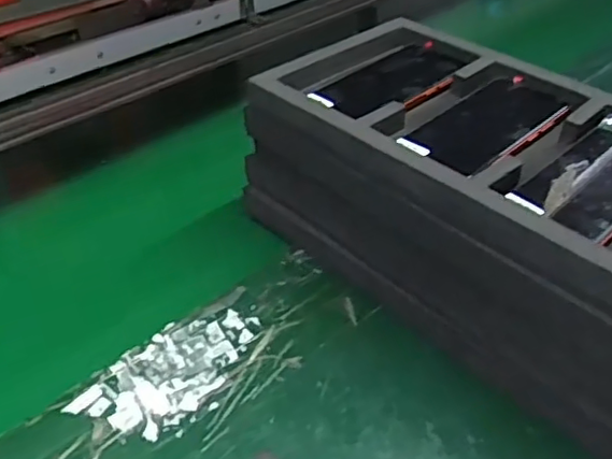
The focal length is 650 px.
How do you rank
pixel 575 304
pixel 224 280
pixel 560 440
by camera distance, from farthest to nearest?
pixel 224 280
pixel 560 440
pixel 575 304

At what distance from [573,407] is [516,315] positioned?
7.4 centimetres

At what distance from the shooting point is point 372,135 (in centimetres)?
52.9

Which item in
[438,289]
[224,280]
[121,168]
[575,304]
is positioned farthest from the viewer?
[121,168]

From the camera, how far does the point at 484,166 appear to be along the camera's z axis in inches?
19.75

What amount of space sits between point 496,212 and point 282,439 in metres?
0.227

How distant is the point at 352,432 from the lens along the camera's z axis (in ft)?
1.610

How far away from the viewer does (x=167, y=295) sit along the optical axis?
108.2 cm

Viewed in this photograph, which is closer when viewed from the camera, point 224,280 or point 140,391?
point 140,391

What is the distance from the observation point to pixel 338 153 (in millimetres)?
556

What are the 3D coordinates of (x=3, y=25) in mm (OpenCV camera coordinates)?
(-450, -305, 969)

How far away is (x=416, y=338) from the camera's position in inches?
22.18

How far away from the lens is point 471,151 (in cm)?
52.9

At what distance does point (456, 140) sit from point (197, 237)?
0.410 m

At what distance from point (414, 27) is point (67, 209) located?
2.125 feet

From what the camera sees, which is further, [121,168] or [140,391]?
[121,168]

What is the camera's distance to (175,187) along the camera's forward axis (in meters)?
1.015

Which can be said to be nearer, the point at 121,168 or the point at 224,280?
the point at 224,280

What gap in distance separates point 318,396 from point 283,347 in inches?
2.40

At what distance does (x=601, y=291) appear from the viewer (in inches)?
16.18

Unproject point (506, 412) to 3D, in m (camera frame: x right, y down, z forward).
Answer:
(0.155, 0.141, 0.506)

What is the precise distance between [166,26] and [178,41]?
4.5 centimetres

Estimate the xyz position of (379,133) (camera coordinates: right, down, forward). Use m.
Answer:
(0.061, -0.079, 0.536)
